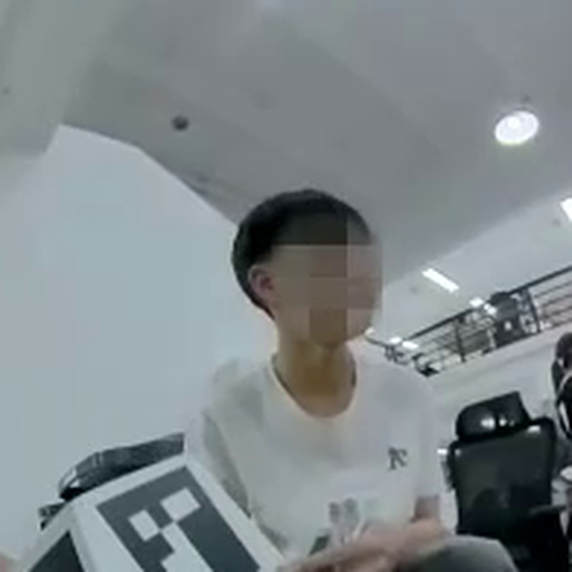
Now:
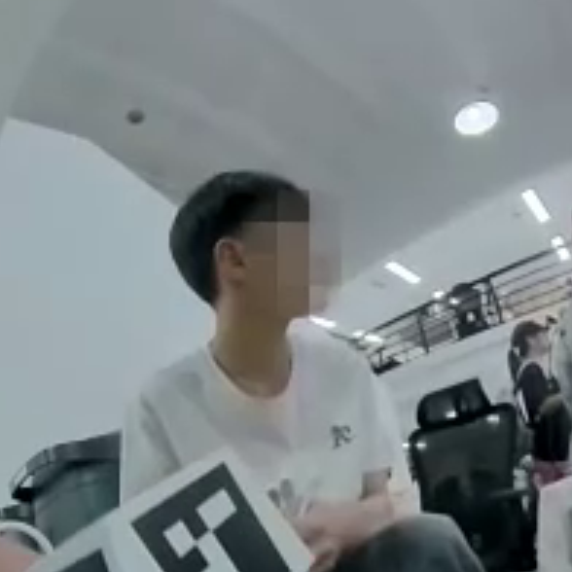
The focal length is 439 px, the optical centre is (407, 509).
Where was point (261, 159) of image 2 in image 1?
[307, 170]
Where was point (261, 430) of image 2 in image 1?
[320, 449]
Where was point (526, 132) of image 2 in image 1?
[566, 143]
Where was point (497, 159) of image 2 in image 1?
[537, 168]
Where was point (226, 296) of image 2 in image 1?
[279, 311]
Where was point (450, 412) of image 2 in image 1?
[489, 424]
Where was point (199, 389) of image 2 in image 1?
[259, 406]
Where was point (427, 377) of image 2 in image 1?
[462, 385]
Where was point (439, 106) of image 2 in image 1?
[479, 116]
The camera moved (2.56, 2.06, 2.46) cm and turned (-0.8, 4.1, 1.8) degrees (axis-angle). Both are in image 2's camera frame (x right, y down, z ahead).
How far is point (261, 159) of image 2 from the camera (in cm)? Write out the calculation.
In image 1: (307, 170)
Lens distortion: too large to triangulate
Depth ≈ 435.6 cm
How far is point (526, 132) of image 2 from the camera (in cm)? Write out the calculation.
In image 1: (566, 143)
Lens distortion: too large to triangulate
Depth ≈ 436.2 cm
